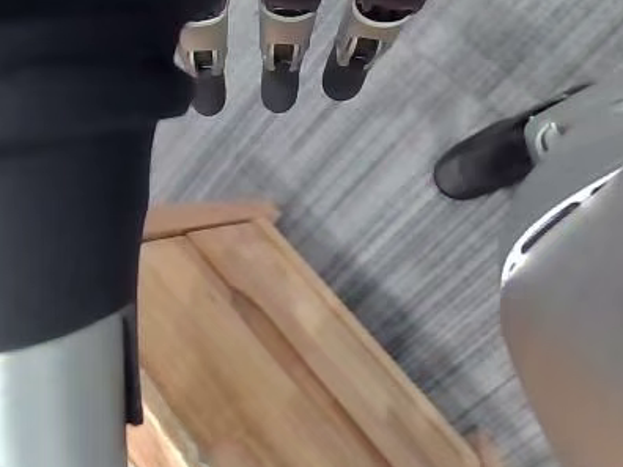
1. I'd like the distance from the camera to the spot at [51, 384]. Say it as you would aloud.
Six centimetres.
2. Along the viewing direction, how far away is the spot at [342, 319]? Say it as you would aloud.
Sixty-two centimetres.
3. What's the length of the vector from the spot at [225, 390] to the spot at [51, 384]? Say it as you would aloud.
Thirty centimetres.
